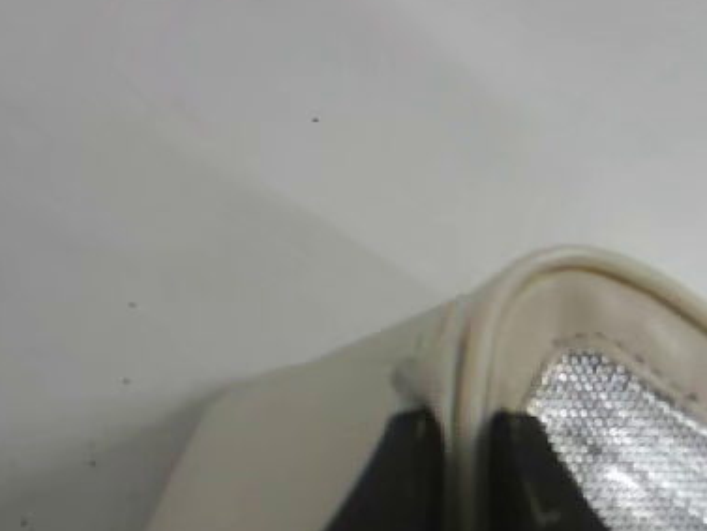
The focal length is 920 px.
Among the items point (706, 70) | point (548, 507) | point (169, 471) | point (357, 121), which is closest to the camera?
point (548, 507)

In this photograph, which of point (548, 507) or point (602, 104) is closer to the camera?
point (548, 507)

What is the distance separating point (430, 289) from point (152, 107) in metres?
0.091

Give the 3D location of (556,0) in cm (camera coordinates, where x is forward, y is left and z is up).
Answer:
(30.2, -6.8, 8.8)

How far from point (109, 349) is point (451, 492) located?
0.486 ft

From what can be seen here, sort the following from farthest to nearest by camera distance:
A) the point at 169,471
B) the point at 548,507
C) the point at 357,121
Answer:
the point at 357,121 > the point at 169,471 > the point at 548,507

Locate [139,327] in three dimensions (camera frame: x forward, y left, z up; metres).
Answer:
(0.240, 0.053, -0.015)

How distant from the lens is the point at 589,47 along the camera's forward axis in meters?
0.302

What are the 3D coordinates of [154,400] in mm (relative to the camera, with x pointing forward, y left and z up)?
(237, 49, -33)

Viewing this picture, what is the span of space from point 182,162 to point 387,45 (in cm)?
7.3

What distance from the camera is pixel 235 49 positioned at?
26.5 cm

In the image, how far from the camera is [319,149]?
0.868 ft

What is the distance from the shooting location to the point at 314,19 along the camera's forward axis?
274mm

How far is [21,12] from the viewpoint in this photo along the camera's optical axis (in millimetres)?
250

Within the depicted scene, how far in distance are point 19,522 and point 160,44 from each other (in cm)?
12.7

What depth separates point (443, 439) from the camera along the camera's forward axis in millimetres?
111

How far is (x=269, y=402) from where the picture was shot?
0.234 metres

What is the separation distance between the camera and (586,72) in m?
0.298

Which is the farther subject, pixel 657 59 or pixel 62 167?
pixel 657 59

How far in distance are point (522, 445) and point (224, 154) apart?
168 millimetres

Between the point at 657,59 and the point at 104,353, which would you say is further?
the point at 657,59

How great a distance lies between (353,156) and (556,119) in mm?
71

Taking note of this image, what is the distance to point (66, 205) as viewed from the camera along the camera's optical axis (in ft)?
0.793
